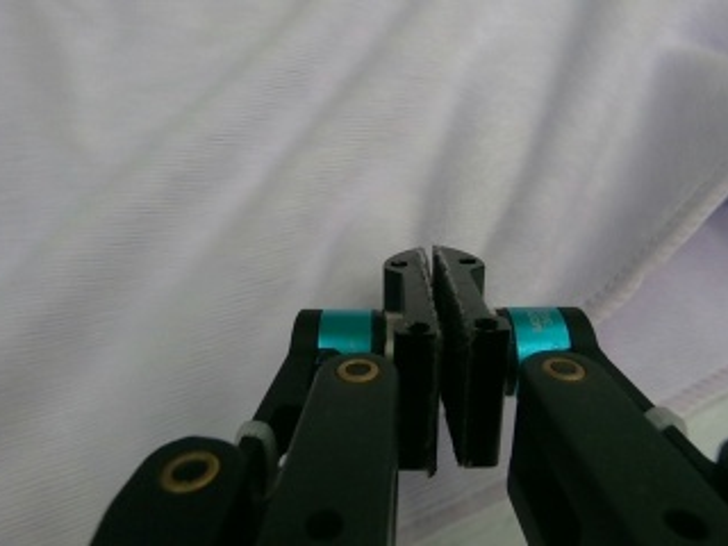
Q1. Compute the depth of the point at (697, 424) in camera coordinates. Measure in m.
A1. 0.112 m

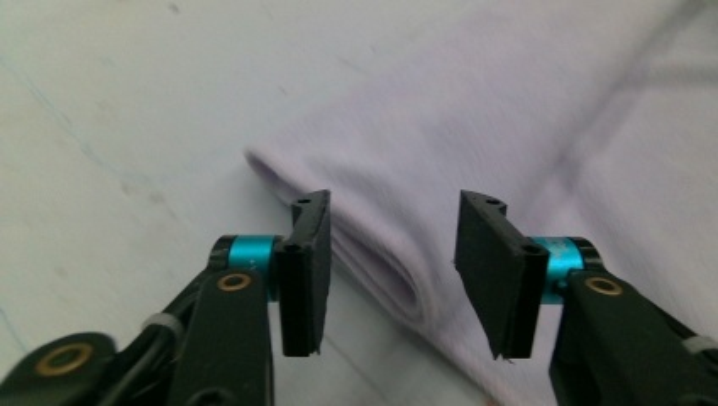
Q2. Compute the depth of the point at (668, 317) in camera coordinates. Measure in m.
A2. 0.063 m

